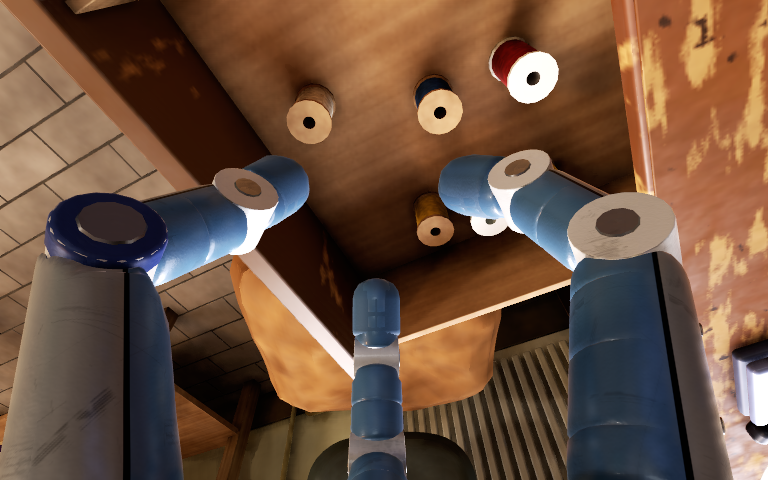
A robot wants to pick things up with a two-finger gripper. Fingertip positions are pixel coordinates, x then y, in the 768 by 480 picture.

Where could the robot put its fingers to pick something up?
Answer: [[402, 114], [467, 82]]

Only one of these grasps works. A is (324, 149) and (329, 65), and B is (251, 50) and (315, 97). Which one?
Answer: A

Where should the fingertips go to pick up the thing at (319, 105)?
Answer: [[280, 94], [346, 122]]

